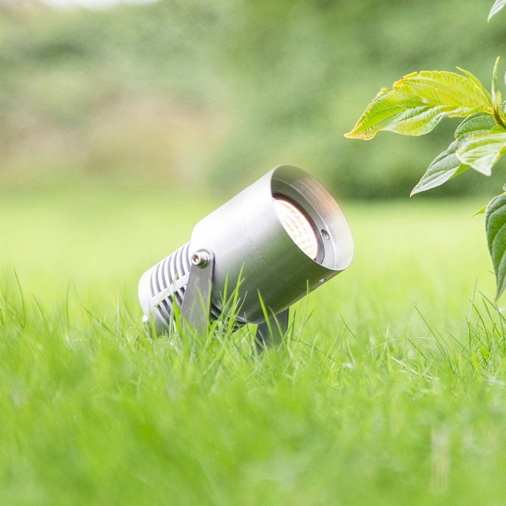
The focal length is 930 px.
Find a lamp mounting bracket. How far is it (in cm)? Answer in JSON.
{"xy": [199, 289], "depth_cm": 58.8}
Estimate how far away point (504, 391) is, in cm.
51.8
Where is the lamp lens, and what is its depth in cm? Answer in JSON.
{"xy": [297, 226], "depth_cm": 61.3}
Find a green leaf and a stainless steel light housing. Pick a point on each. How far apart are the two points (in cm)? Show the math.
Green leaf: at (421, 104), depth ~ 54.1 cm
Stainless steel light housing: at (252, 251), depth ~ 57.2 cm
Gap across the image ~ 13.1 cm
Depth gap = 57.2 - 54.1 = 3.1 cm
Straight-line distance = sqrt(gap across the image**2 + depth gap**2) = sqrt(13.1**2 + 3.1**2) = 13.5 cm
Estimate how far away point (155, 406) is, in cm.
48.5
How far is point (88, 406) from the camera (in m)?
0.493
